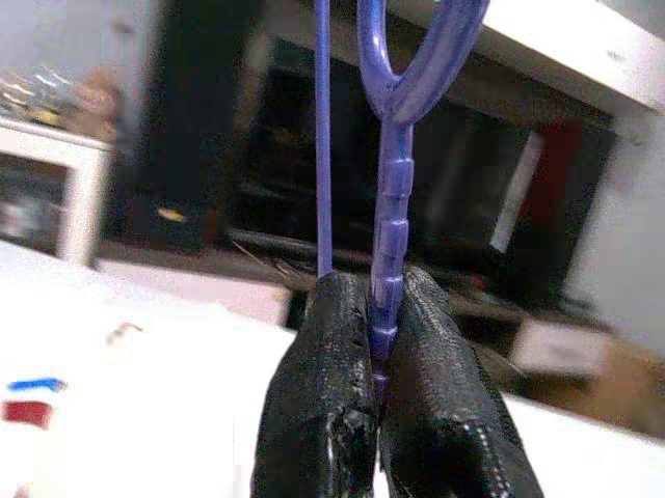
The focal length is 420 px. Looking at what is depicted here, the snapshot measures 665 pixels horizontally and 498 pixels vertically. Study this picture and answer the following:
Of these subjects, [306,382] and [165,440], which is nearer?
[306,382]

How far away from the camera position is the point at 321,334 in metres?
0.070

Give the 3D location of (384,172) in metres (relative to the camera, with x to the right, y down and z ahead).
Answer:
(0.009, -0.012, 0.073)

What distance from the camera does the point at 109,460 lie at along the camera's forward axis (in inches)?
9.72

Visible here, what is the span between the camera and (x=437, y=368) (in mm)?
64

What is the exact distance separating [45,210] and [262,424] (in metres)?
1.330

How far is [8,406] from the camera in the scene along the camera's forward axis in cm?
26.7

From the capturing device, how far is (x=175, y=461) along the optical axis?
0.841 ft

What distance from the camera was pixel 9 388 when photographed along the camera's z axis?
0.283 m

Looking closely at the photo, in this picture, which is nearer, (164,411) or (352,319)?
(352,319)

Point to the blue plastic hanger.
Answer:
[400,156]

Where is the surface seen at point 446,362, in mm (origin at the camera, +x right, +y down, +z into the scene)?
(18, 18, 65)

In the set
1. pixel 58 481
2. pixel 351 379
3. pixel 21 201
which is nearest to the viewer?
pixel 351 379

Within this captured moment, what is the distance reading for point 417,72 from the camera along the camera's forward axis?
0.063m

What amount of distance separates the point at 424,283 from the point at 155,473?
0.237 meters

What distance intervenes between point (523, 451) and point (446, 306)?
2.9cm

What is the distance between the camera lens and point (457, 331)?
7.3 cm

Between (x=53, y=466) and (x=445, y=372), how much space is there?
0.868 feet
